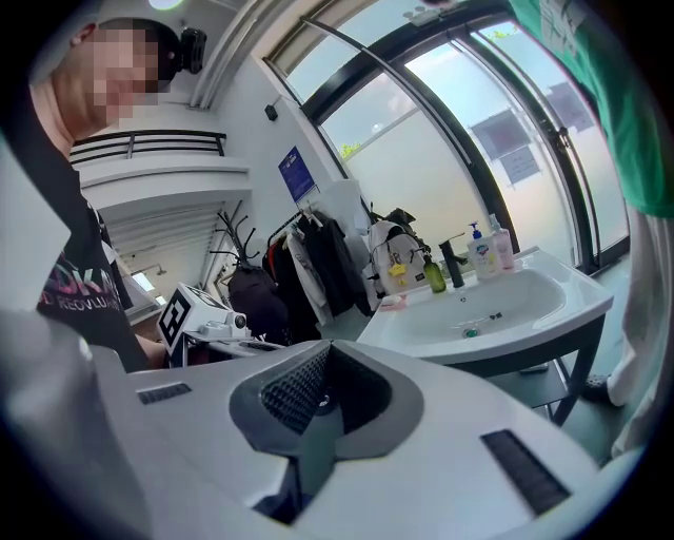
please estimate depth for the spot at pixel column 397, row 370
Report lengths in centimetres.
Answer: 6.6 centimeters
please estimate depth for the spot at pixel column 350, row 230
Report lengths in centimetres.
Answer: 101.6 centimeters
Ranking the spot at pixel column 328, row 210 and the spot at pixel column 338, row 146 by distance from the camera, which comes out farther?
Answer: the spot at pixel column 338, row 146
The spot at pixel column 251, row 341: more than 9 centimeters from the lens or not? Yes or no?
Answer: yes
